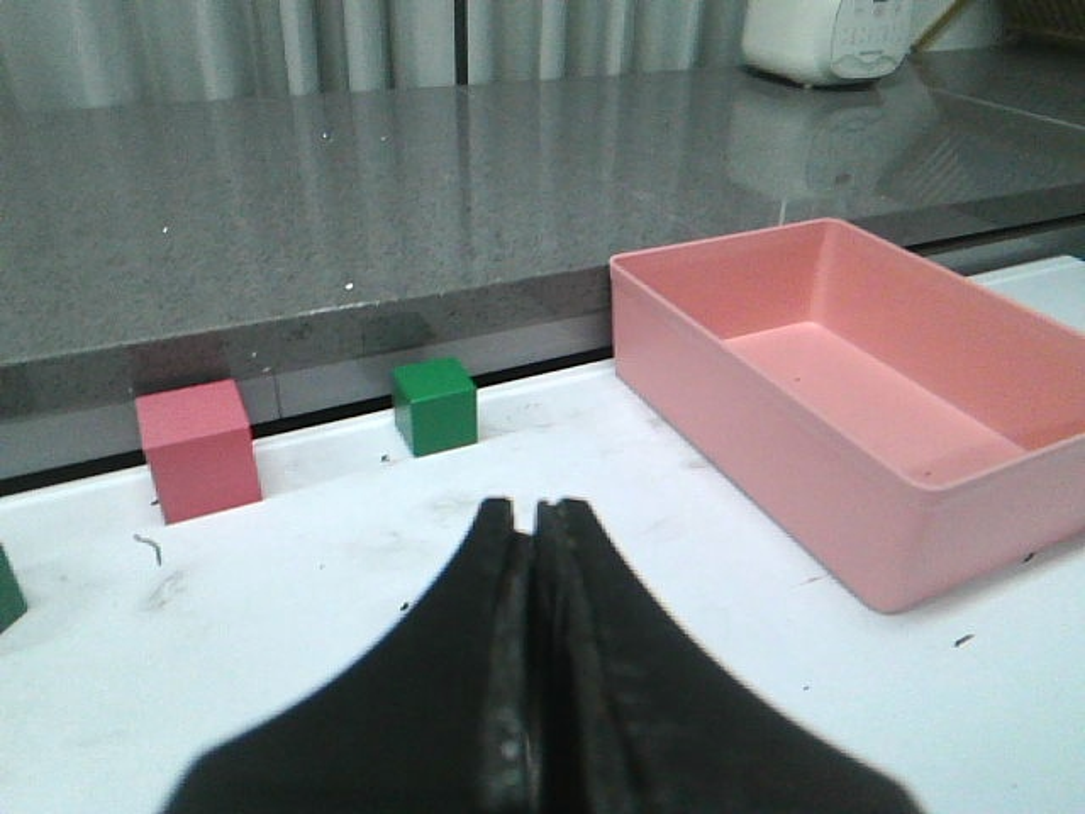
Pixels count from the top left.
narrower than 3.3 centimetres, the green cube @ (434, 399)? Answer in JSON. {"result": false}
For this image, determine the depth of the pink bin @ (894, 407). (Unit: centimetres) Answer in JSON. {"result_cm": 66.0}
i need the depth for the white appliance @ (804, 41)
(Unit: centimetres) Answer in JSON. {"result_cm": 118.8}
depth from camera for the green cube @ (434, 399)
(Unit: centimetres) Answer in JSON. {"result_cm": 56.7}
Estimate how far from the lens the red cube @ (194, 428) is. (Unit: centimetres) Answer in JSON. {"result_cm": 50.4}
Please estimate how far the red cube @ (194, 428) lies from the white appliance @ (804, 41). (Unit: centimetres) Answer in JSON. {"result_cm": 102.7}
